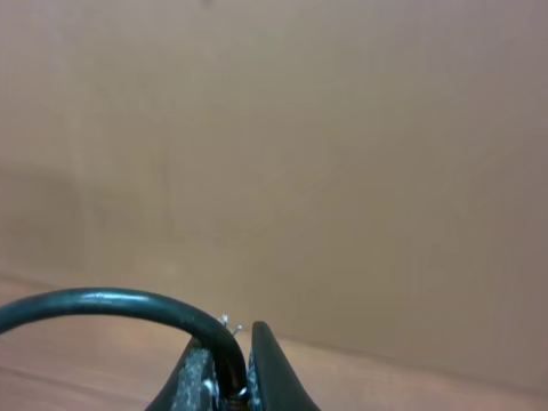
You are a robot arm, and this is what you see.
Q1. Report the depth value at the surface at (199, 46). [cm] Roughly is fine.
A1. roughly 42 cm

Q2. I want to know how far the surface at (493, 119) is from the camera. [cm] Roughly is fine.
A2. roughly 42 cm

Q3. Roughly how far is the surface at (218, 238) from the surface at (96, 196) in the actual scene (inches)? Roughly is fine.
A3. roughly 8 in

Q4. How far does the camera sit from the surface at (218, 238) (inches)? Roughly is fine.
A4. roughly 22 in

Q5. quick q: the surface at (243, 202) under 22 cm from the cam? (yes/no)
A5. no

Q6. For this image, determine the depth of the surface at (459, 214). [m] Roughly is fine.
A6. roughly 0.48 m

